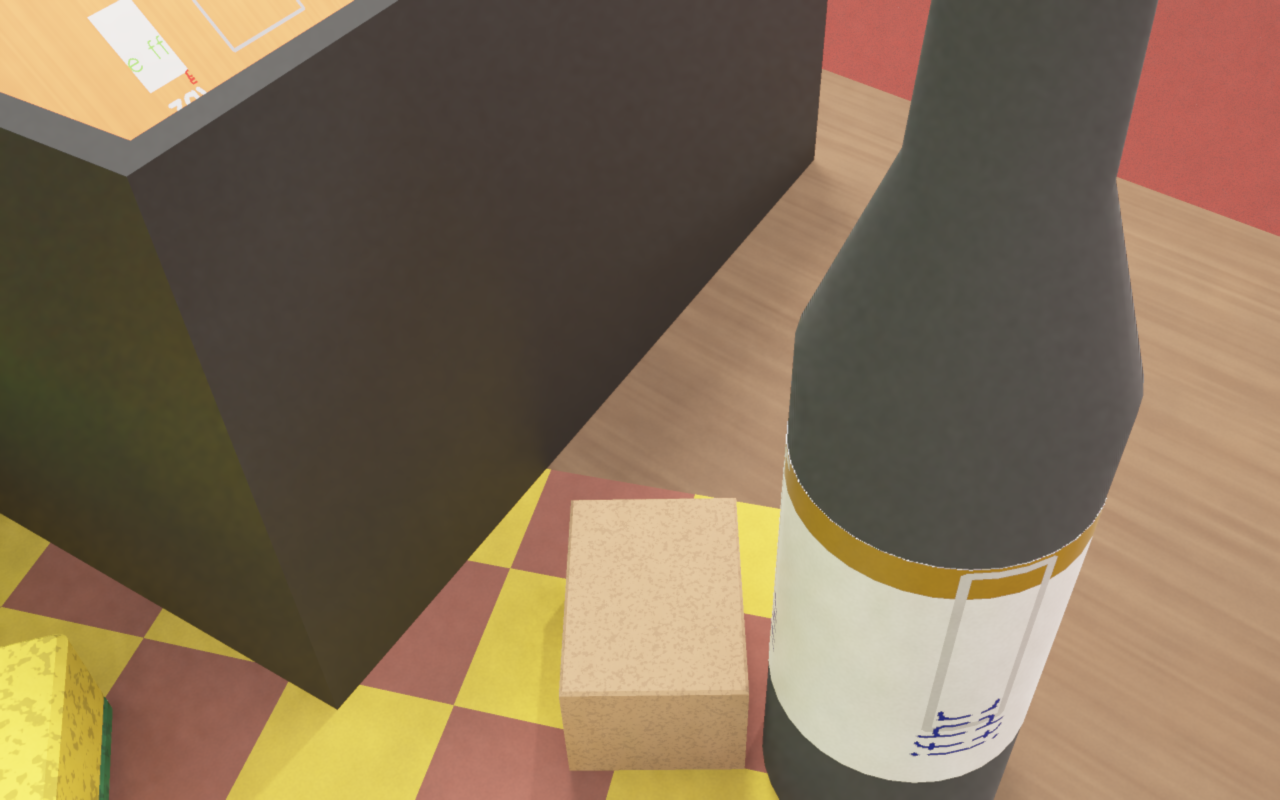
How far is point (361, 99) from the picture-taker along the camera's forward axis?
244 millimetres

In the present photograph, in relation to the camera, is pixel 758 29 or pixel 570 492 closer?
pixel 570 492

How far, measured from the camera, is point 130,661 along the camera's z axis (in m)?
0.333

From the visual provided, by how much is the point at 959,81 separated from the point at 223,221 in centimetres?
13.6

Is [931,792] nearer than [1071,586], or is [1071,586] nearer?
[1071,586]

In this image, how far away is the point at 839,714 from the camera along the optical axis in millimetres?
249

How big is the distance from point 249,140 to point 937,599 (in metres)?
0.151

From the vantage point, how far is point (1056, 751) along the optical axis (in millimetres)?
305

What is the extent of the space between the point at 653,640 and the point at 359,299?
10.7 centimetres

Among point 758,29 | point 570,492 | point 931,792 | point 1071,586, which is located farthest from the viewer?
point 758,29

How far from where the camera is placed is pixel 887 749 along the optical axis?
0.820 feet

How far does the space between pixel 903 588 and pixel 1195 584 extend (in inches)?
6.76

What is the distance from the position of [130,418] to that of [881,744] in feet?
0.588

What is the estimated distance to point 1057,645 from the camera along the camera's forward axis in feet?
1.075

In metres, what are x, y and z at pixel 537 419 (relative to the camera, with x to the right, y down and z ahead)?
(-0.031, 0.006, 0.362)

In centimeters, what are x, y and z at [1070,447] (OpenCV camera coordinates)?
(6.8, 0.8, 18.8)

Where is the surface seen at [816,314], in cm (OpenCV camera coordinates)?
(3.0, -1.5, 20.5)

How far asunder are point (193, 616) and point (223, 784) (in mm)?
51

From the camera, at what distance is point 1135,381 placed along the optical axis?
0.196m

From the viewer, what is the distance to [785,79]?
0.441m

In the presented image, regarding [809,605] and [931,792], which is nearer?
[809,605]

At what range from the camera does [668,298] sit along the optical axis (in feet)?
1.368

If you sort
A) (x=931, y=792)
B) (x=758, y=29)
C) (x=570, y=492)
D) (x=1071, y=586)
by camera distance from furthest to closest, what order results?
1. (x=758, y=29)
2. (x=570, y=492)
3. (x=931, y=792)
4. (x=1071, y=586)
